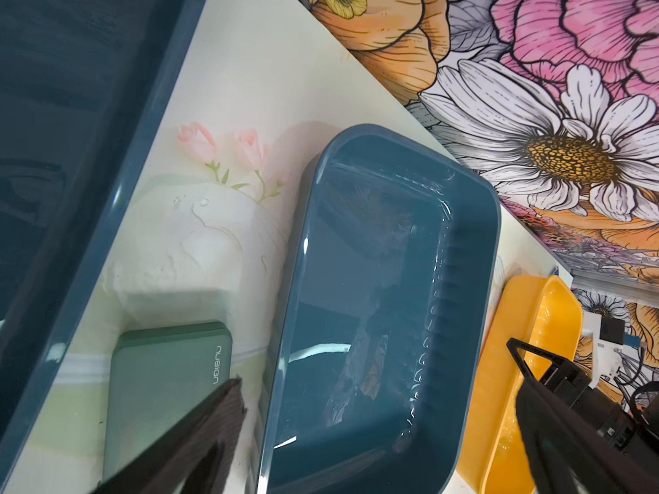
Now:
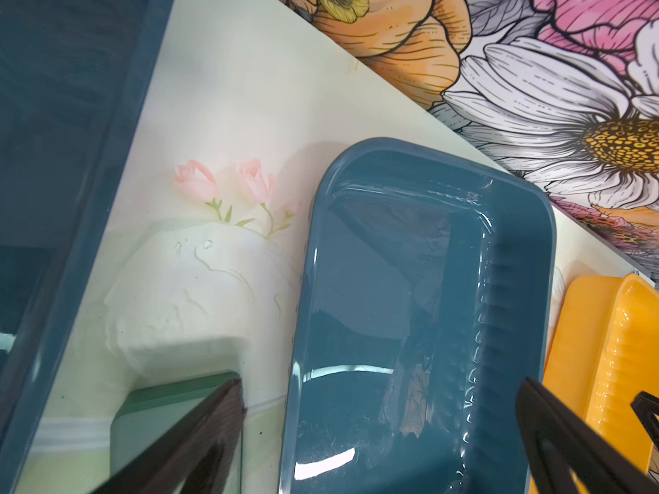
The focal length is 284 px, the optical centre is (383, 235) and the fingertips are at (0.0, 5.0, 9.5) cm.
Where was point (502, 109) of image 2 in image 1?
[467, 114]
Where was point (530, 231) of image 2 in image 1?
[481, 222]
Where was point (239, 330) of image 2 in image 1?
[228, 285]
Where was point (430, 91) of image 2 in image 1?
[409, 89]
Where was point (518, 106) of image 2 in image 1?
[480, 114]
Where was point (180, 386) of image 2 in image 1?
[170, 330]
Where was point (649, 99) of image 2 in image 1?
[574, 122]
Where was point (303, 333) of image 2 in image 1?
[294, 297]
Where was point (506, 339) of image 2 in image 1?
[455, 311]
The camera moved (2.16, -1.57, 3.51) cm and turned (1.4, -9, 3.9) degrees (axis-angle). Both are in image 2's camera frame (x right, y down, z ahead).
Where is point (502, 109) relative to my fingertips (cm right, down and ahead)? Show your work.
In image 1: (467, 114)
Lens distortion: small
Without the rotation = (467, 114) rotated by (-1.4, 9, -3.9) degrees = (508, 108)
Shift in x = 508 - 502 = 6 px, too small to triangulate
Depth by eye ≈ 26.3 cm
Right of the camera ≈ 11.1 cm
Down from the camera ≈ -11.0 cm
From the fingertips = (right, down, depth) - fingertips = (11.1, -11.0, 26.3) - (0.0, 5.0, 9.5) = (11.1, -16.0, 16.8) cm
Between the fingers? no
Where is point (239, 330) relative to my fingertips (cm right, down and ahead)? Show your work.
In image 1: (228, 285)
Lens distortion: small
Without the rotation = (228, 285) rotated by (-1.4, 9, -3.9) degrees = (285, 297)
Shift in x = 285 - 239 = 46 px
Pixels from centre = 285 - 383 = -98 px
Depth = (focal length × move right - pixels from centre × move ahead) / shift = (284 × 2.16 - (-98) × 3.51) / 46 = (613.44 - (-343.98)) / 46 = 957.42 / 46 = 20.8 cm
Right of the camera ≈ -10.5 cm
Down from the camera ≈ 6.6 cm
From the fingertips = (right, down, depth) - fingertips = (-10.5, 6.6, 20.8) - (0.0, 5.0, 9.5) = (-10.5, 1.6, 11.3) cm
Between the fingers? no
